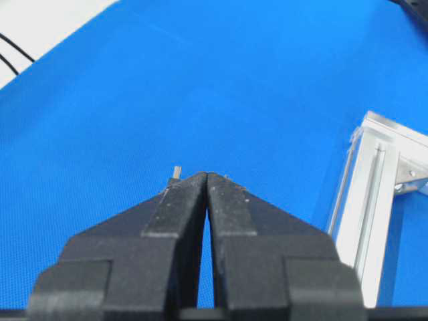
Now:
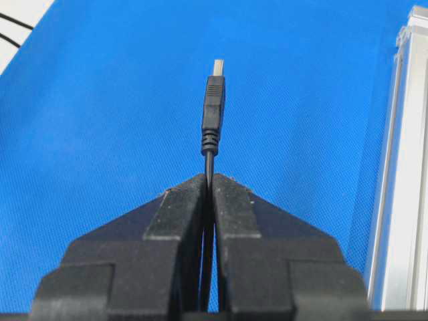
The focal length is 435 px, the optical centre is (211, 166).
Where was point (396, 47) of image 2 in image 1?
[350, 143]
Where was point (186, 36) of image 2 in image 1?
[173, 96]
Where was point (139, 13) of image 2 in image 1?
[135, 69]
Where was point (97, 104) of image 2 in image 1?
[81, 136]
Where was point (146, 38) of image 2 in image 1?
[137, 90]
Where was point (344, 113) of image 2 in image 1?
[299, 188]
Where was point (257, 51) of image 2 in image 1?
[232, 122]
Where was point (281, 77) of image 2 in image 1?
[249, 147]
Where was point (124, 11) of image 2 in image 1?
[121, 64]
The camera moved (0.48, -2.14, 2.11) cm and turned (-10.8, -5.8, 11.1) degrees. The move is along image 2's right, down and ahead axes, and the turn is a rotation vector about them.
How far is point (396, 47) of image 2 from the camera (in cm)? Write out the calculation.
Same point in image 1: (350, 143)
Lens distortion: small
With the camera's turn undone = (350, 143) rotated by (10.8, 5.8, -11.1) degrees = (390, 24)
Disparity in y = 24 - 47 = -23 px
Pixels from centre = 24 - 166 = -142 px
Depth = (focal length × move down - pixels from centre × move ahead) / disparity = (435 × (-2.14) - (-142) × 2.11) / (-23) = (-930.9 - (-299.62)) / (-23) = -631.28 / (-23) = 27.4 cm
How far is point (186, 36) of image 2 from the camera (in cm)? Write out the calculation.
Same point in image 1: (173, 96)
Lens distortion: small
With the camera's turn undone = (173, 96) rotated by (10.8, 5.8, -11.1) degrees = (195, 14)
Disparity in y = 14 - 36 = -22 px
Pixels from centre = 14 - 166 = -152 px
Depth = (focal length × move down - pixels from centre × move ahead) / disparity = (435 × (-2.14) - (-152) × 2.11) / (-22) = (-930.9 - (-320.72)) / (-22) = -610.18 / (-22) = 27.7 cm
